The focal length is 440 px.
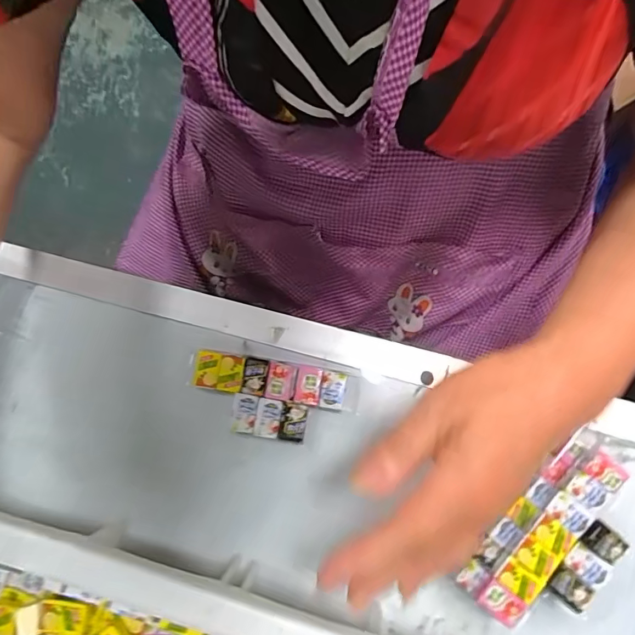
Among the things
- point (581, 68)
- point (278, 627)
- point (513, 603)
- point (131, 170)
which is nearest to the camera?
point (581, 68)

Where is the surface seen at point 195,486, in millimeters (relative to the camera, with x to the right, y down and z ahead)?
(-84, 116, 301)

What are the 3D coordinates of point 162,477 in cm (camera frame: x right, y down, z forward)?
(-10.7, 11.0, 30.1)

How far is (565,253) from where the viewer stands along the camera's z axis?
0.355 metres

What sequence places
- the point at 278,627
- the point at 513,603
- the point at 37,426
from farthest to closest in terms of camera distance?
the point at 37,426 > the point at 513,603 > the point at 278,627

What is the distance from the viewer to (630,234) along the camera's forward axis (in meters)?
0.240

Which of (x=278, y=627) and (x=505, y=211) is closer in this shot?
(x=278, y=627)

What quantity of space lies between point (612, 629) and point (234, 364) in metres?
0.300

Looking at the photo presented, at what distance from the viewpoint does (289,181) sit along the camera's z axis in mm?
331

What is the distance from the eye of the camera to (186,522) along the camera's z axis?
29.3cm

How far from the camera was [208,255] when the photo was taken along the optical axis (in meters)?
0.411

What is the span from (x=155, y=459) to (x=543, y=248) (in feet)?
1.088

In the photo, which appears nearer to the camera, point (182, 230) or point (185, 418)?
point (185, 418)

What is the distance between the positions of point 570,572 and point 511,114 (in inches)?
10.25

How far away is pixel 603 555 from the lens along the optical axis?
0.258 metres

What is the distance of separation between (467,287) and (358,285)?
0.089 metres

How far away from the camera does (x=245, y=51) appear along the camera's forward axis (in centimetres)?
20.9

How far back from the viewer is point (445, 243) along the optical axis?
332mm

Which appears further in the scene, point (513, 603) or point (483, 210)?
point (483, 210)

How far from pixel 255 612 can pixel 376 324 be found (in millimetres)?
258

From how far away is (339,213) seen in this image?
0.329 metres

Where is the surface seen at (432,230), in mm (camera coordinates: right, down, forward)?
(85, -65, 325)

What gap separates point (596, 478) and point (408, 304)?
0.189m
